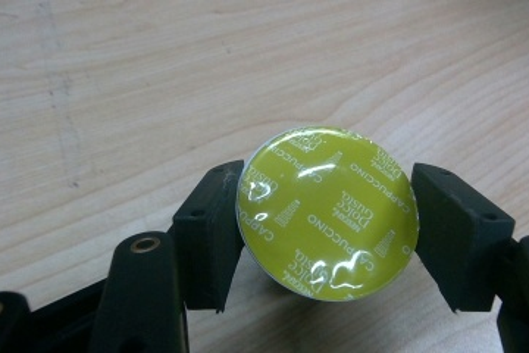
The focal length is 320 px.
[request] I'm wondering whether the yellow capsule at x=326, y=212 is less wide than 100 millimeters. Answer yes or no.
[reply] Yes.
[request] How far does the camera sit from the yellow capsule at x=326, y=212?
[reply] About 0.079 meters.
